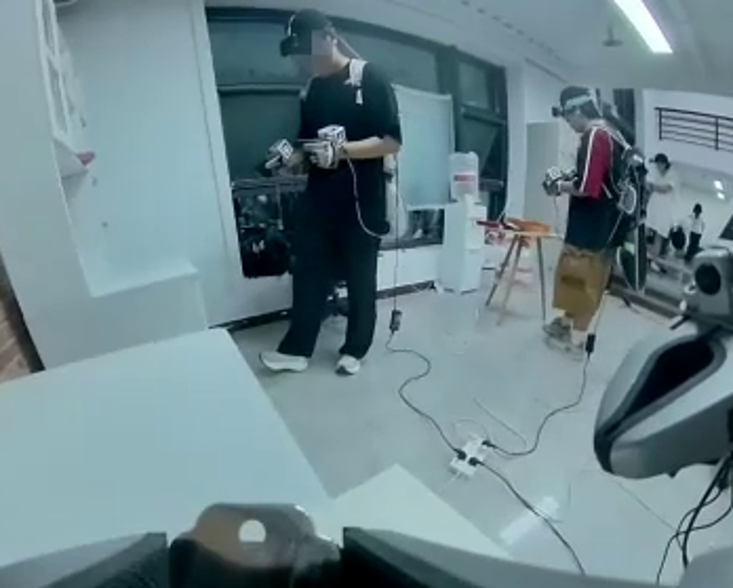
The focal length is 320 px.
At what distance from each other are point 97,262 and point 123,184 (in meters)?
0.829

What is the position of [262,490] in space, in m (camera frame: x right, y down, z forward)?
(-0.077, 0.157, 0.213)

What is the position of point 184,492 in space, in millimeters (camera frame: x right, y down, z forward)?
(-142, 159, 194)

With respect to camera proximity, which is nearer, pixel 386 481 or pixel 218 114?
pixel 386 481

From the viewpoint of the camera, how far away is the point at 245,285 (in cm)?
242.5

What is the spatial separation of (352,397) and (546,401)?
1.070 metres

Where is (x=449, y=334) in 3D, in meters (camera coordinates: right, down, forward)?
(0.614, 0.278, 2.431)

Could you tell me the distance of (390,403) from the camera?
1.578m

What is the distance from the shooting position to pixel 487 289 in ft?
11.462

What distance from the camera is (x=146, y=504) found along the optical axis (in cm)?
17.2

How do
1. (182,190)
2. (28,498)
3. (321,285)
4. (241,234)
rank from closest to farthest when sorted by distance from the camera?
(28,498), (321,285), (182,190), (241,234)

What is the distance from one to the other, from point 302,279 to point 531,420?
4.580 ft

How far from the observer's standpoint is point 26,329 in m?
0.704

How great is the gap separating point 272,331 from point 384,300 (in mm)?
1158

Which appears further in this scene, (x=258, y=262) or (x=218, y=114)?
(x=258, y=262)

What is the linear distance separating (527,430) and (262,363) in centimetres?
151.0

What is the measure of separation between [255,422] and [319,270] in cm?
151.0

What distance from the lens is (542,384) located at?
1.855 meters

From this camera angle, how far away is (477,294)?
3.379 meters

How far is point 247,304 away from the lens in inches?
96.88

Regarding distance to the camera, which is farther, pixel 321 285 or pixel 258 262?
pixel 258 262

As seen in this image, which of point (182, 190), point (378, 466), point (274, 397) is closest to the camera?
point (378, 466)

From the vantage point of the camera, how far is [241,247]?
2414mm
